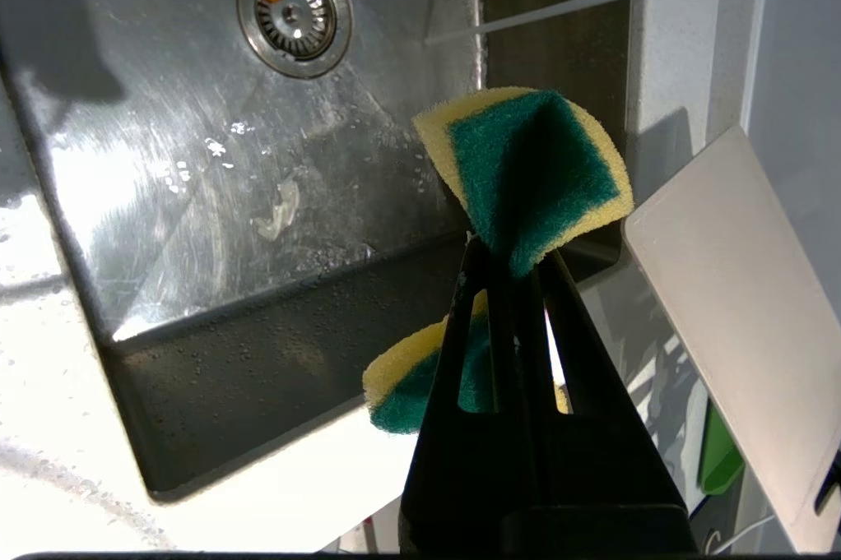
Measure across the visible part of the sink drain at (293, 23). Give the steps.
Physical span ≈ 11.0 cm
Opposite edges: (240, 23), (350, 23)
Span in the image = 350 - 240 = 110 px
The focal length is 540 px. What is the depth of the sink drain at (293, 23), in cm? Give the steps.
Distance = focal length · physical span / span in the image = 540 · 11.0 / 110 = 54.0 cm
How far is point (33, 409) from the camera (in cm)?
25.4
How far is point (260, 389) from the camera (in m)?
0.414
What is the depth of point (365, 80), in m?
0.572
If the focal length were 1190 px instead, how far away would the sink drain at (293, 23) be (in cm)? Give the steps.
Distance = focal length · physical span / span in the image = 1190 · 11.0 / 110 = 119.0 cm
